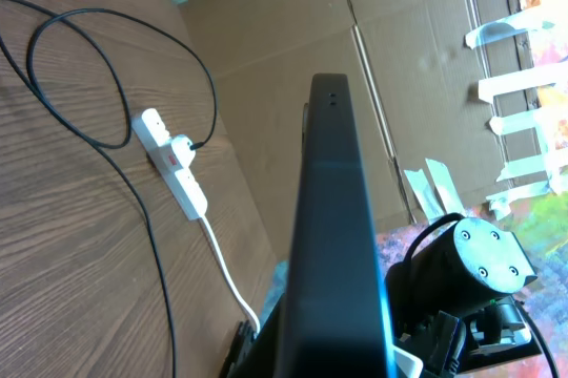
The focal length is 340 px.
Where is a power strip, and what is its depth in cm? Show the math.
Location: (171, 155)
Edges: (146, 110), (206, 208)
Apparent span = sqrt((206 - 146)^2 + (208 - 110)^2) = 115 px
True span: about 20.0 cm
Depth = focal length * true span / apparent span = 340 * 20.0 / 115 = 59.1 cm
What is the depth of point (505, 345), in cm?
28.7
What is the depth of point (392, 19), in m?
0.906
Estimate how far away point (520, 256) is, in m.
0.242
